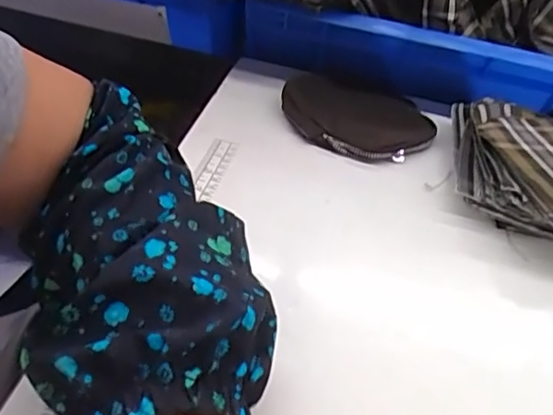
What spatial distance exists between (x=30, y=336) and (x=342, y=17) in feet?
1.451

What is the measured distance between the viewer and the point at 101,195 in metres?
0.309

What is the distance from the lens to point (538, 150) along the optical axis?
0.501 m

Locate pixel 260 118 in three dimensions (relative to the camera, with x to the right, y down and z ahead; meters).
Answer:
(-0.015, -0.082, 0.540)

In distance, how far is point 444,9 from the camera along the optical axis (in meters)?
0.586

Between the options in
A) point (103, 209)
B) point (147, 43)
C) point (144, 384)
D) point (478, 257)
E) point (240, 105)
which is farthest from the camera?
point (147, 43)

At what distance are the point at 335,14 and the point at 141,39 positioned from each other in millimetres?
212

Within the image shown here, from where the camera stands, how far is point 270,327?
0.286 metres

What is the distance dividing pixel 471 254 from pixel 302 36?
28.9 centimetres

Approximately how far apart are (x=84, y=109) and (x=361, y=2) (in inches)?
13.00

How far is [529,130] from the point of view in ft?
1.702

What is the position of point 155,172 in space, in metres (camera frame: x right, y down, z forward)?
(-0.069, -0.020, 0.334)

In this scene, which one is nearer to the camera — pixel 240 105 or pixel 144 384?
pixel 144 384

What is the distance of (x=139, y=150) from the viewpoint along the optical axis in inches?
13.13

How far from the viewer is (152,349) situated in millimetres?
233

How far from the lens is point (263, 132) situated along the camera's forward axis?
522mm

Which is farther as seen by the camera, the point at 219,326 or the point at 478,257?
the point at 478,257

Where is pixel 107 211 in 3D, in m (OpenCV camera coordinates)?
(-0.088, 0.002, 0.305)

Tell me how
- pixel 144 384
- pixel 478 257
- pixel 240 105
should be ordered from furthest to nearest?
1. pixel 240 105
2. pixel 478 257
3. pixel 144 384

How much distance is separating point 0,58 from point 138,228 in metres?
0.114

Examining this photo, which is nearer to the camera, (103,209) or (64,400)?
(64,400)

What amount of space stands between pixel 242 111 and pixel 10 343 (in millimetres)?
285

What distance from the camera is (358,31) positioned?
584mm
